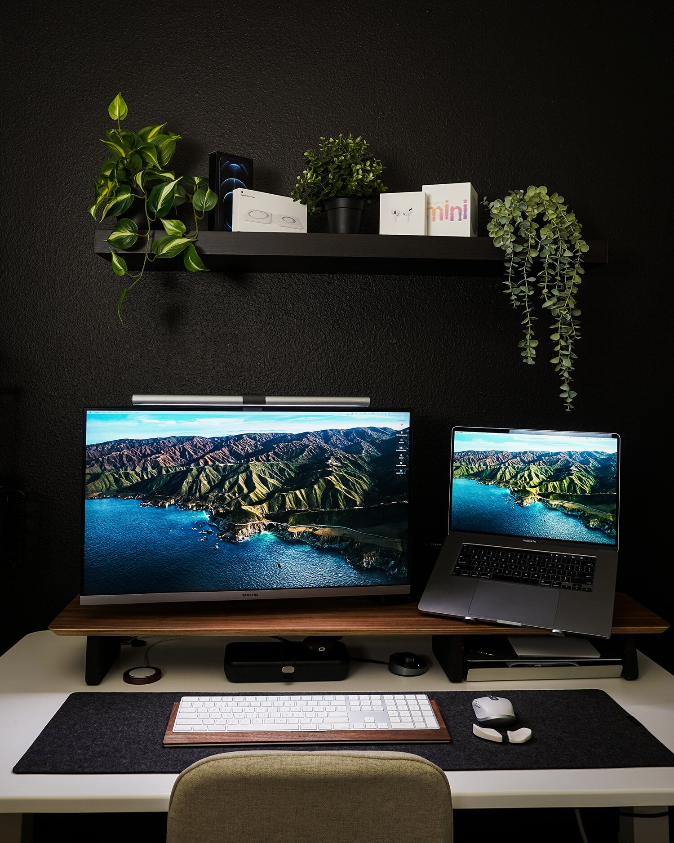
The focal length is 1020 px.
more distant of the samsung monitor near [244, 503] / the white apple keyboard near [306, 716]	The samsung monitor
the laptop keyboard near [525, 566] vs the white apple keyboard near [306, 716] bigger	The white apple keyboard
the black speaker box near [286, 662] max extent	0.22 meters
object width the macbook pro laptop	0.33 meters
